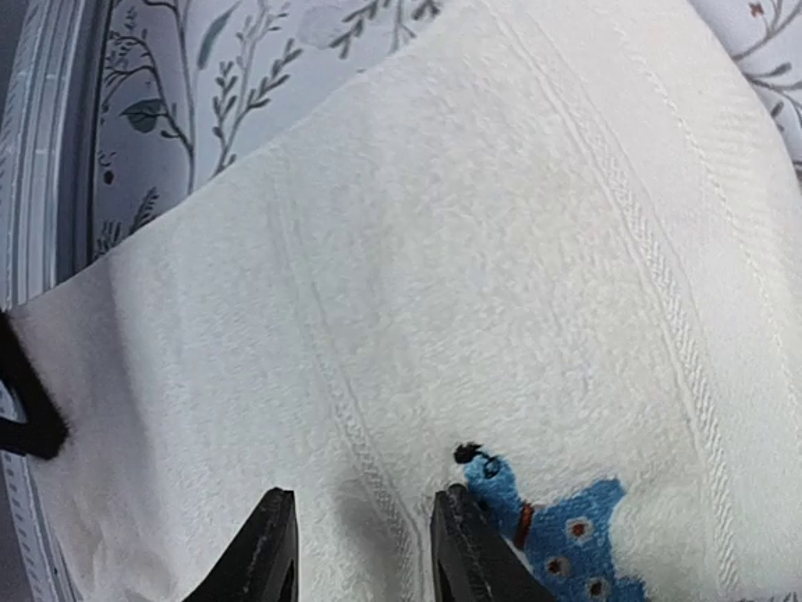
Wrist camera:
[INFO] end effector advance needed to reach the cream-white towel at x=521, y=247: 2.4 cm
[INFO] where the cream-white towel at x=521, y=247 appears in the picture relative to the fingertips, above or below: above
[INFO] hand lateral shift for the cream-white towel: right: 3.2 cm
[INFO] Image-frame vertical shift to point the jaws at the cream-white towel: up
